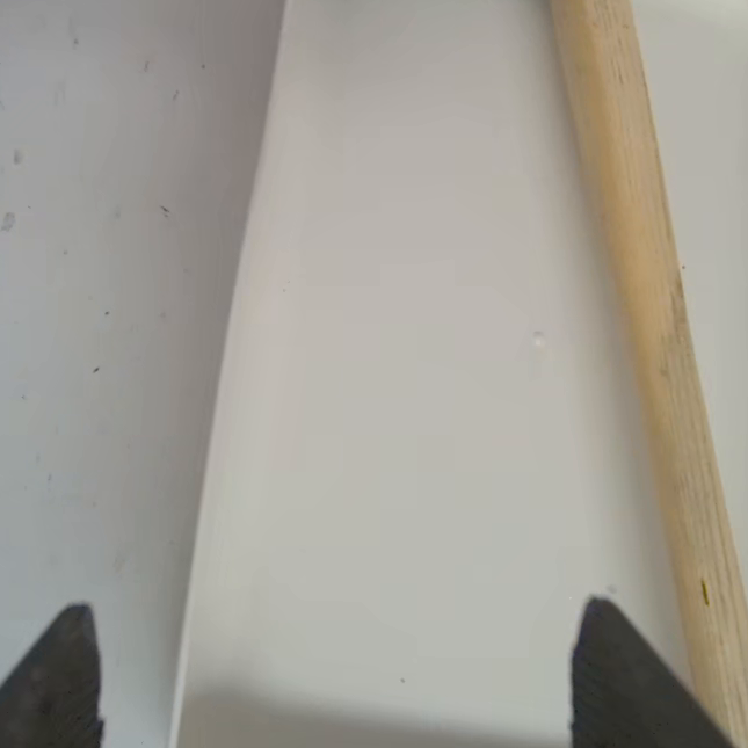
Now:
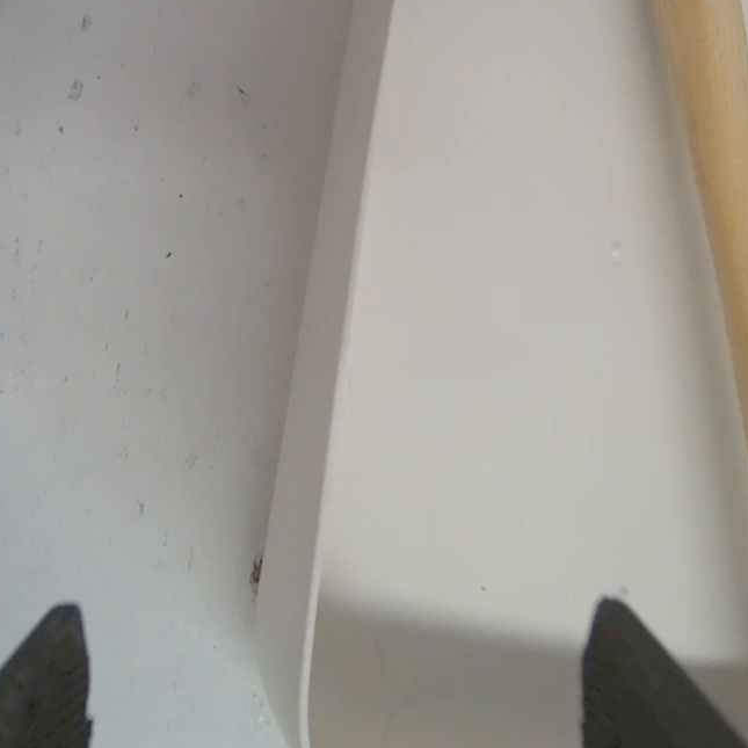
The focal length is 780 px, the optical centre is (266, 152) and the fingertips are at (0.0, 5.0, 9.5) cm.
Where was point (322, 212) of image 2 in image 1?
[237, 323]
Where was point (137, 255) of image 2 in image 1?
[66, 372]
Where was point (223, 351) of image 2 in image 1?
[146, 458]
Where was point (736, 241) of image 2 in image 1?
[646, 333]
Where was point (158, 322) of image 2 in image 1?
[86, 434]
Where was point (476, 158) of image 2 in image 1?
[389, 260]
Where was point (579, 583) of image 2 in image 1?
[495, 674]
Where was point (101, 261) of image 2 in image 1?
[32, 380]
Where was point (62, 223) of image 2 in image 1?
out of view
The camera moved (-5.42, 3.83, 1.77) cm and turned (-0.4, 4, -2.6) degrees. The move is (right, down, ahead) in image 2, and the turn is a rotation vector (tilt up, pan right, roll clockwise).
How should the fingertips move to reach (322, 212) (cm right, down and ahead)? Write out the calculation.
Same point in image 1: (237, 323)
Lens distortion: small
Corrected for the turn = (237, 323) rotated by (0.4, -4, 2.6) degrees = (175, 315)
Parallax in x = 175 - 322 = -147 px
Pixels from centre = 175 - 266 = -91 px
Depth = (focal length · move right - pixels from centre · move ahead) / parallax = (780 · (-5.42) - (-91) · 1.77) / (-147) = (-4227.6 - (-161.07)) / (-147) = -4066.53 / (-147) = 27.7 cm
Right of the camera = (x - centre x) · depth / focal length = (322 - 266) · 27.7 / 780 = 2.0 cm
Down from the camera = (y - centre y) · depth / focal length = (212 - 152) · 27.7 / 780 = 2.1 cm
From the fingertips = (right, down, depth) - fingertips = (2.0, 2.1, 27.7) - (0.0, 5.0, 9.5) = (2.0, -2.9, 18.2) cm
Would closing now pinch that exact spot? no
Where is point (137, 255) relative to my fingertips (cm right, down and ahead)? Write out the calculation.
Same point in image 1: (66, 372)
Lens distortion: small
Corrected for the turn = (66, 372) rotated by (0.4, -4, 2.6) degrees = (-3, 360)
Parallax in x = -3 - 137 = -140 px
Pixels from centre = -3 - 266 = -269 px
Depth = (focal length · move right - pixels from centre · move ahead) / parallax = (780 · (-5.42) - (-269) · 1.77) / (-140) = (-4227.6 - (-476.13)) / (-140) = -3751.47 / (-140) = 26.8 cm
Right of the camera ≈ -4.4 cm
Down from the camera ≈ 3.3 cm
From the fingertips = (right, down, depth) - fingertips = (-4.4, 3.3, 26.8) - (0.0, 5.0, 9.5) = (-4.4, -1.7, 17.3) cm
Would closing now pinch that exact spot? no
